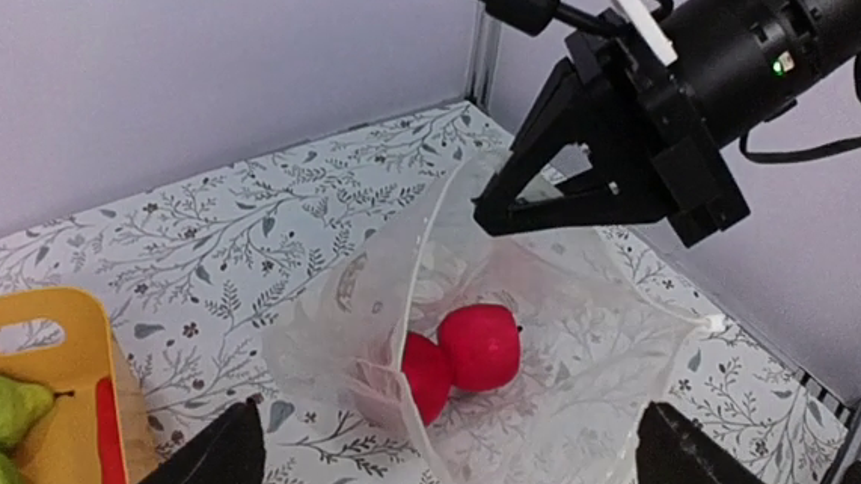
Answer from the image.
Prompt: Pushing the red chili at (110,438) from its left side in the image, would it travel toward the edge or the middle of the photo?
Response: The middle.

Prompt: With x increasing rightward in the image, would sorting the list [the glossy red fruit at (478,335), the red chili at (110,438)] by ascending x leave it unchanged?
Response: No.

